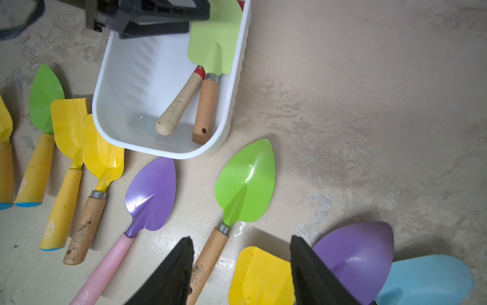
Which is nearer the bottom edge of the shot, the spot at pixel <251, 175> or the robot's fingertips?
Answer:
The robot's fingertips are nearer the bottom of the shot than the spot at pixel <251, 175>.
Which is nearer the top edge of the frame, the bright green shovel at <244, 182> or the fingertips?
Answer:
The bright green shovel at <244, 182> is closer to the top edge than the fingertips.
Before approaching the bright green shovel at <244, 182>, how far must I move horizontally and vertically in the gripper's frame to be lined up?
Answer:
You'd move 4 millimeters to the right and 49 millimeters down.
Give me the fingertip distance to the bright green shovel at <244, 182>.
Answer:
134 millimeters, roughly.
